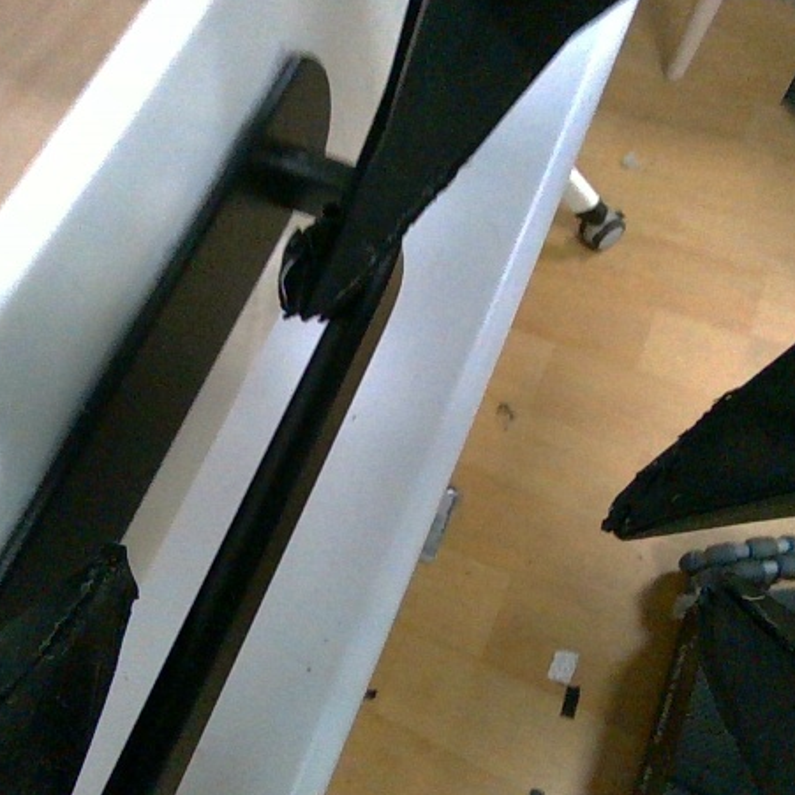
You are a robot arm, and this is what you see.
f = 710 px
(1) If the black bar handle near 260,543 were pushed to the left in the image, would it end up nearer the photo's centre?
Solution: No
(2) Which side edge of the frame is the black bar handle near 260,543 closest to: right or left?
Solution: Left
